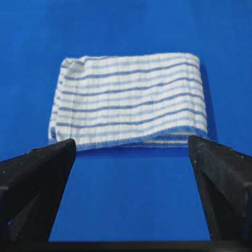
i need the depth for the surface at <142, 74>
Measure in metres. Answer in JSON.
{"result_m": 0.418}
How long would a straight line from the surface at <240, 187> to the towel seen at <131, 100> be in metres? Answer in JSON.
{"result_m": 0.310}
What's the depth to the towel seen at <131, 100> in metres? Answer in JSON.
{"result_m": 0.398}
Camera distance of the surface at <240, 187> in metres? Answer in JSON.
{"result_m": 0.092}
